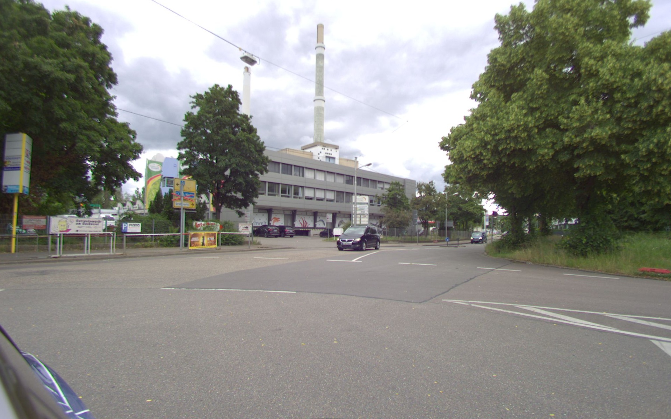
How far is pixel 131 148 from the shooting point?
18822 mm

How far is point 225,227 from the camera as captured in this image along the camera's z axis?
964 inches

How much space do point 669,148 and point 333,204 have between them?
50353 mm

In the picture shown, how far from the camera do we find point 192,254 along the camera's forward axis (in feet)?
56.4

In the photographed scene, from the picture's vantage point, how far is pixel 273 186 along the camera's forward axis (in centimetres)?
5424

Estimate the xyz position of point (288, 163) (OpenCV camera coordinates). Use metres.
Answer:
(-6.42, -6.74, 54.20)

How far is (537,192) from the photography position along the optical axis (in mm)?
24047

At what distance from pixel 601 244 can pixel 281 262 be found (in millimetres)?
14102

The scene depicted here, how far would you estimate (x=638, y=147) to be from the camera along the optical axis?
13043 millimetres

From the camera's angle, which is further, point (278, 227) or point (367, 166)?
point (278, 227)

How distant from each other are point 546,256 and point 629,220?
38.8 metres

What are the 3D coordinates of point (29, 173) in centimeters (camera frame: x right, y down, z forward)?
(-1352, -154, 1568)

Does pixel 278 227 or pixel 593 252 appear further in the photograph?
pixel 278 227

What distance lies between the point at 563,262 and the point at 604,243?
2150 mm

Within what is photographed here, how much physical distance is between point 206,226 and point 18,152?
10277mm

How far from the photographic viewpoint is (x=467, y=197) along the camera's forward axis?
73628mm

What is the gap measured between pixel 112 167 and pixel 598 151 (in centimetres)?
2258

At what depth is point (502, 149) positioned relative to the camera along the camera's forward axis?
1778cm

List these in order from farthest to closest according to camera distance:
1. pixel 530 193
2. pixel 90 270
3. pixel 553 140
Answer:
pixel 530 193, pixel 553 140, pixel 90 270

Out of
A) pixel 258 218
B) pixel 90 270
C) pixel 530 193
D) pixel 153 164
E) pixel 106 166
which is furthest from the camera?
pixel 258 218

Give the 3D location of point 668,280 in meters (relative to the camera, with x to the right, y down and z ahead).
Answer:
(10.98, 2.30, 11.33)

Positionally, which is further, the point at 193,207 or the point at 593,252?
the point at 193,207

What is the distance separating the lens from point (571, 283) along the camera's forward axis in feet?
31.3
